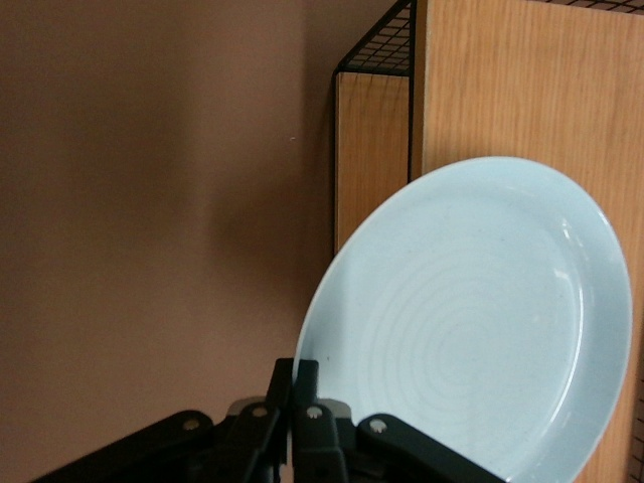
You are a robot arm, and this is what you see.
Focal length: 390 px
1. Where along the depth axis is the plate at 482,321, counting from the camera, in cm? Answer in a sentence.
The camera is separated from the plate at 482,321 by 17.7 cm.
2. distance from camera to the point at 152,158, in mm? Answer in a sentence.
The point at 152,158 has a depth from the camera of 297 mm.
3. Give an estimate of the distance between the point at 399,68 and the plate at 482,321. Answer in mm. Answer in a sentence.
A string stretched from the point at 399,68 to the plate at 482,321 would measure 245 mm.
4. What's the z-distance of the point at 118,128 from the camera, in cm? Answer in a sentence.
The range from the camera to the point at 118,128 is 28.8 cm.
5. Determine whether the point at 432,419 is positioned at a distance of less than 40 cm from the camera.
Yes
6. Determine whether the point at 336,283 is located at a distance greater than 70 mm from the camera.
Yes
